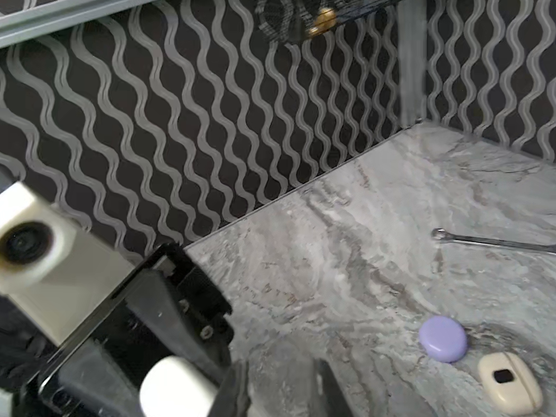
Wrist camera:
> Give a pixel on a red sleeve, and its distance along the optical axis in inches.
This photo doesn't show any red sleeve.
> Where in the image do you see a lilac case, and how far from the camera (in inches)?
(443, 345), 15.2 in
